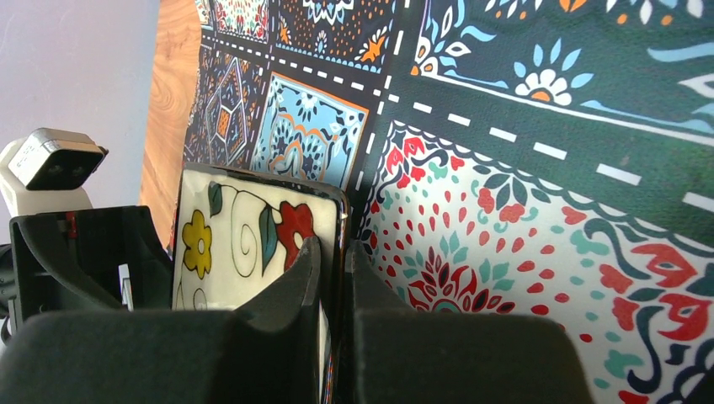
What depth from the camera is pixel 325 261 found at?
12.9 centimetres

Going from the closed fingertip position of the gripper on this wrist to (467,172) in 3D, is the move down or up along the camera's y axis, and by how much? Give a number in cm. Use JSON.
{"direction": "up", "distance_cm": 2.8}

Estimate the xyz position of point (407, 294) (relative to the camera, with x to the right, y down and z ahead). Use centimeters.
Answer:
(1.9, 3.4, 13.1)

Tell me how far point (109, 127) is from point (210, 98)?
392 millimetres

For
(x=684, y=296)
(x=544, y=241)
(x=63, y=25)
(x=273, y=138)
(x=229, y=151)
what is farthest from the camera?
(x=63, y=25)

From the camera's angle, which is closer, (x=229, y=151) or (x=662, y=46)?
(x=662, y=46)

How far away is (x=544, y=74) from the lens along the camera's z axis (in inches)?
3.65

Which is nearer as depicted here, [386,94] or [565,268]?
[565,268]

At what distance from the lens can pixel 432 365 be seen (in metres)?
0.031

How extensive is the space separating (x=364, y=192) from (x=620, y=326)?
3.80 inches

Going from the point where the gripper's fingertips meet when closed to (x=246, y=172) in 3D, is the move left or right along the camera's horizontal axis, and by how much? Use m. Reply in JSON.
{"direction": "left", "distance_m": 0.050}

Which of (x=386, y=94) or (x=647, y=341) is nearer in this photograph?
(x=647, y=341)

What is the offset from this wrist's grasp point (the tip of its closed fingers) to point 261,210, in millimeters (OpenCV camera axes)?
(-39, -14, 28)

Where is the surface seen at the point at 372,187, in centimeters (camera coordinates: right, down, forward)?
(0.8, -0.5, 14.9)

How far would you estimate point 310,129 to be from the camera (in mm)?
190

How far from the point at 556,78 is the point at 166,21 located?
0.547m

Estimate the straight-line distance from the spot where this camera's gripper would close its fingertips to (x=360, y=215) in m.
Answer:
0.016

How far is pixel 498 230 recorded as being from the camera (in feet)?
0.342

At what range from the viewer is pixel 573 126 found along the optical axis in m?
0.087

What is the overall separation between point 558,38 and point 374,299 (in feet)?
0.256

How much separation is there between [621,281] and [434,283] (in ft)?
0.177

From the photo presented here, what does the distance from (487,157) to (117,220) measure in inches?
12.20

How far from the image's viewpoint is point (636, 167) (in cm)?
7.7

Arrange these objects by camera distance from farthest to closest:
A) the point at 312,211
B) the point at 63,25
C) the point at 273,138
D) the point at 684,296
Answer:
the point at 63,25, the point at 273,138, the point at 312,211, the point at 684,296

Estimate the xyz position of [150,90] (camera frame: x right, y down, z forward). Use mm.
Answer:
(-347, -187, 613)

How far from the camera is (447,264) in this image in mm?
118

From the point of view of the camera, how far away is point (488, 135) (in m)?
0.107
